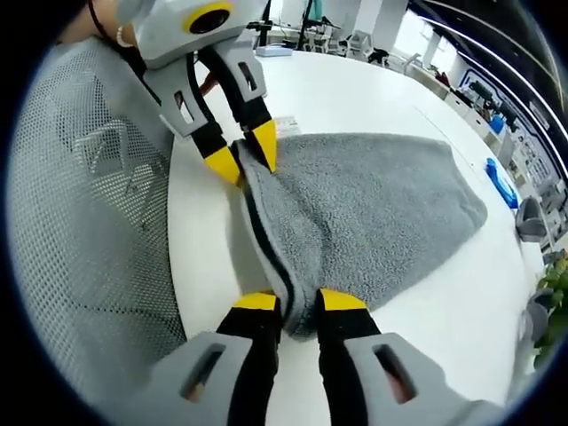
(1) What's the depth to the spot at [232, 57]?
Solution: The z-distance from the camera to the spot at [232, 57] is 10.6cm.
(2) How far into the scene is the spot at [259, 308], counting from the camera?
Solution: Seen from the camera, the spot at [259, 308] lies at a depth of 8.3cm.
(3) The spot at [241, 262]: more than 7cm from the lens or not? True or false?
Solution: true
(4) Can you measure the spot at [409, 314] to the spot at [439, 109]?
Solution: The Euclidean distance from the spot at [409, 314] to the spot at [439, 109] measures 80.2cm.
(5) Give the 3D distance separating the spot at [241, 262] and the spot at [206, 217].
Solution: The actual distance between the spot at [241, 262] and the spot at [206, 217] is close to 5.0cm.
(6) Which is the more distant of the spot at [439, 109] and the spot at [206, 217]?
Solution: Out of the spot at [439, 109] and the spot at [206, 217], the one further from the camera is the spot at [439, 109].
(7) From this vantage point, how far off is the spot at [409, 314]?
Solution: The spot at [409, 314] has a depth from the camera of 12.1cm.
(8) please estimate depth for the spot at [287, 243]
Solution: From where the picture was taken, the spot at [287, 243] is about 13.2cm away.
